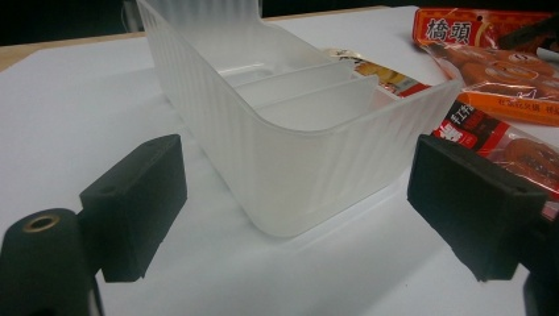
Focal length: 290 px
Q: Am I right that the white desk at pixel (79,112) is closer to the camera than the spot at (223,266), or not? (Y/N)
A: N
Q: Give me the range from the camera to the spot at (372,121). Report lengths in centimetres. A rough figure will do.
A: 13
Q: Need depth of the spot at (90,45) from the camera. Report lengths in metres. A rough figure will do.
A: 0.36
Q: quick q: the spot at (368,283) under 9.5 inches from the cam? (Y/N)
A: Y
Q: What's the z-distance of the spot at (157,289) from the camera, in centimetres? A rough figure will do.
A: 15
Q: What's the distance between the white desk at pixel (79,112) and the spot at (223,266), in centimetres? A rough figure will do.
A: 21
